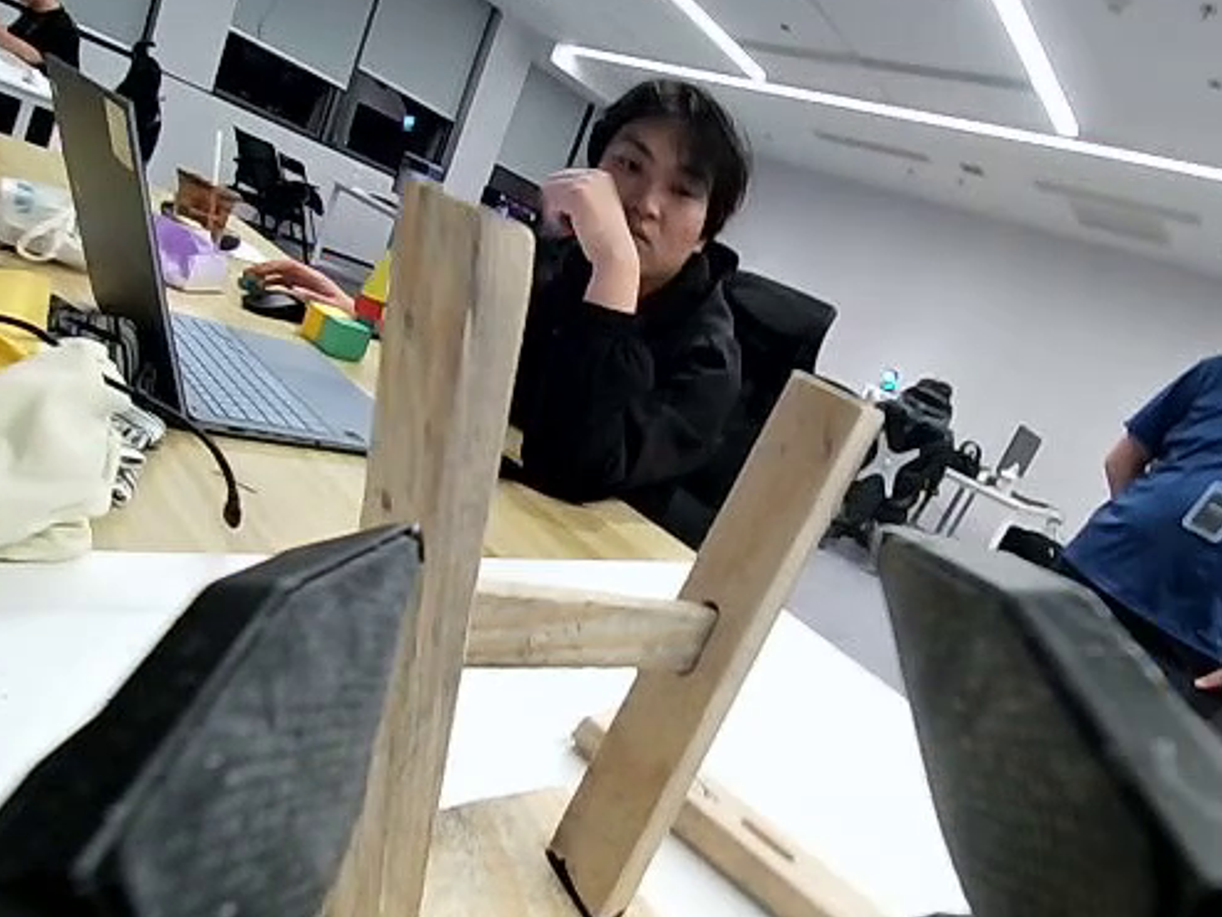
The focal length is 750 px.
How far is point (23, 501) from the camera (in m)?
0.354
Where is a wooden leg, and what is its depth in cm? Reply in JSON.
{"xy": [814, 442], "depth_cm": 23.8}
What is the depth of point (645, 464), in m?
0.831
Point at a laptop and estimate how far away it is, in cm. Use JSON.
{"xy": [246, 382], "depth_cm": 69.6}
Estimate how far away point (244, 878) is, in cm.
6.0
